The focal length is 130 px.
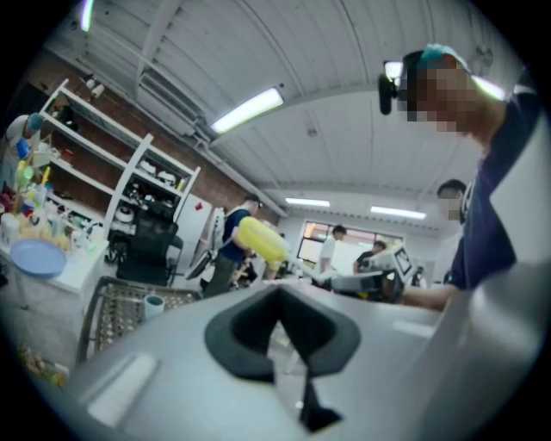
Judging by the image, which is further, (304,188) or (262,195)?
(262,195)

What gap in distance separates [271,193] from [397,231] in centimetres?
417.9

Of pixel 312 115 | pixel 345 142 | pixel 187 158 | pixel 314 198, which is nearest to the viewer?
pixel 312 115

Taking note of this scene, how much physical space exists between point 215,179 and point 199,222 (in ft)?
4.173

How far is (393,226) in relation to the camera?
3.146 metres

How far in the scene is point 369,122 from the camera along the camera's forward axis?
44.91 inches

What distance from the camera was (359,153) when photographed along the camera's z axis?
5.468ft

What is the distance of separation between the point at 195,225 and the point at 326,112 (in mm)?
2667

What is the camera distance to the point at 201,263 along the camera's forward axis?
1.149m

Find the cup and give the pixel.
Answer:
[152,305]

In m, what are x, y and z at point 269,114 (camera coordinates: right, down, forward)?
(-0.085, -1.333, 1.370)

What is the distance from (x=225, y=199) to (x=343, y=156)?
283.0 centimetres

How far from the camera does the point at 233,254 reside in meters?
1.252

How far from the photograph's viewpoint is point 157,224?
118.6cm

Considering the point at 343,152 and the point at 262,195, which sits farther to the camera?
the point at 262,195

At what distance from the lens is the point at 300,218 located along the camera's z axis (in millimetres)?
4830

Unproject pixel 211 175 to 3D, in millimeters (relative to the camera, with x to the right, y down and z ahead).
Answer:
(-1546, -1073, 2793)

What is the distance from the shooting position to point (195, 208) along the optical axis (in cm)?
210.0
